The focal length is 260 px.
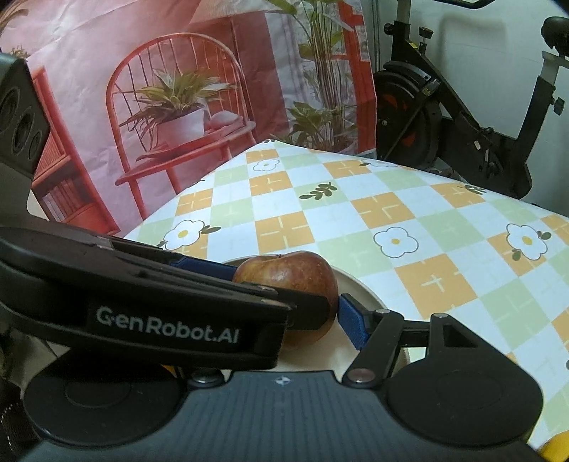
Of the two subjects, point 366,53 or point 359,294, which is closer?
point 359,294

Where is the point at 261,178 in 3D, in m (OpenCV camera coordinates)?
(-0.029, -0.081, 0.377)

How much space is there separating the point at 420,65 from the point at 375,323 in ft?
3.41

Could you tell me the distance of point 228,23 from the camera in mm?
576

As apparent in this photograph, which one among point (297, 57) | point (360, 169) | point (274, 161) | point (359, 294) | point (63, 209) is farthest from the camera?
point (297, 57)

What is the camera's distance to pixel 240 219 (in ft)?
1.00

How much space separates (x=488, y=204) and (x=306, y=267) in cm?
26.1

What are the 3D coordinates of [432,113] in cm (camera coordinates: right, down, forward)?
(56.2, -45.1, 80.5)

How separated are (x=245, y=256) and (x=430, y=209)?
202 millimetres

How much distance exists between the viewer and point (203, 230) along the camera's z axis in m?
0.30

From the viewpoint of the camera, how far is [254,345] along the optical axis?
0.07 meters

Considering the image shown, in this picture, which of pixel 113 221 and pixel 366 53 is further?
pixel 366 53

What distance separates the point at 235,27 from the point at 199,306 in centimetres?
82.7

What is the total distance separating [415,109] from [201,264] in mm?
1005

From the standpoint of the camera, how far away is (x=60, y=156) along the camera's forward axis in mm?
545

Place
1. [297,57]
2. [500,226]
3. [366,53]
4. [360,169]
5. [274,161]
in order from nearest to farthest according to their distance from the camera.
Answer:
[500,226], [360,169], [274,161], [297,57], [366,53]

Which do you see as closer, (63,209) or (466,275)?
(466,275)

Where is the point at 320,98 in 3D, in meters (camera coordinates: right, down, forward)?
(0.133, -0.471, 0.831)

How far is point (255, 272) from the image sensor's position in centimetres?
13.6

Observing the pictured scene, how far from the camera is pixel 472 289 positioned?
0.17 metres

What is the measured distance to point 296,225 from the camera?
0.912 ft

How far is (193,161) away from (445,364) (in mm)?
821
